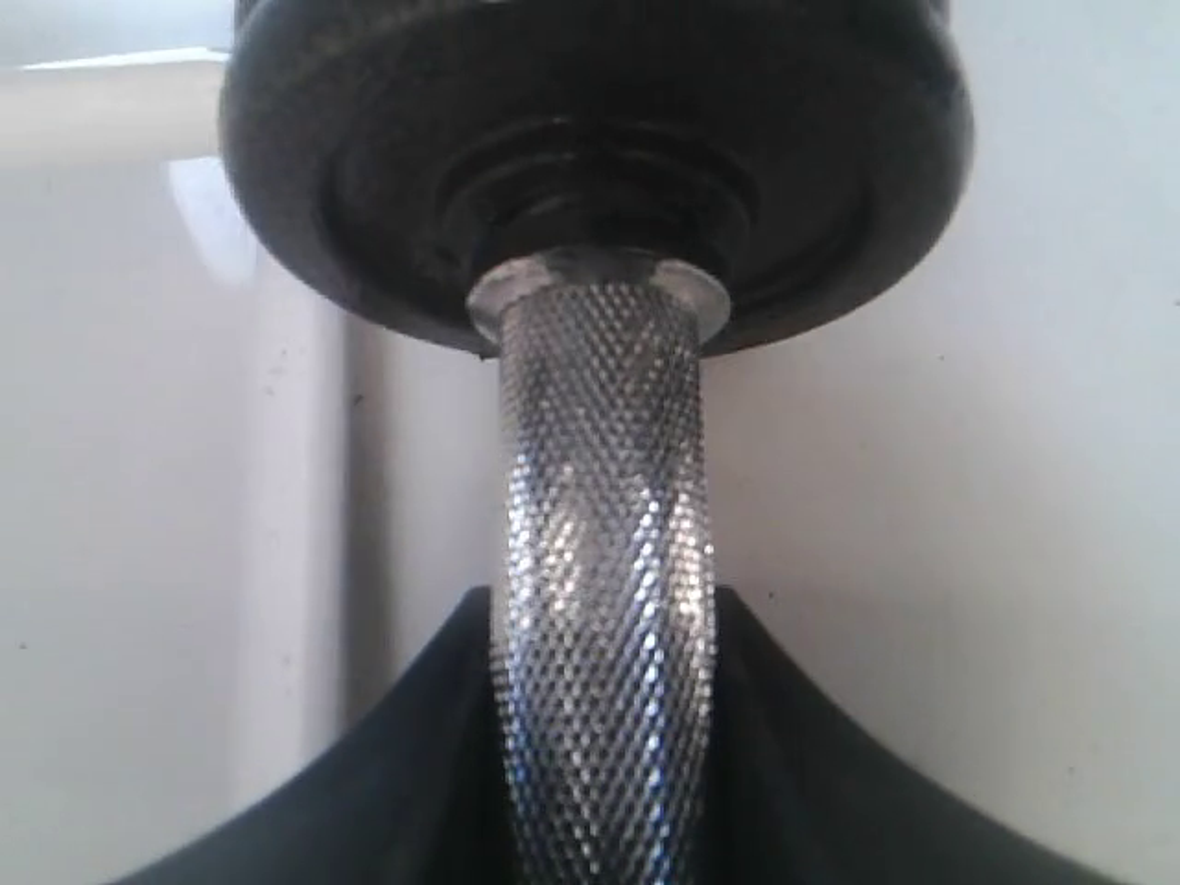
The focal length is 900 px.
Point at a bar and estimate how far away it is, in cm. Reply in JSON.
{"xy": [600, 609], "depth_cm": 8.4}
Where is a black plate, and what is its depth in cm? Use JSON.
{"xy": [590, 139], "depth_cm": 8.3}
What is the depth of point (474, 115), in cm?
8.1
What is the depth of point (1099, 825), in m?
0.138
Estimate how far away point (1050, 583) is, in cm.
15.1
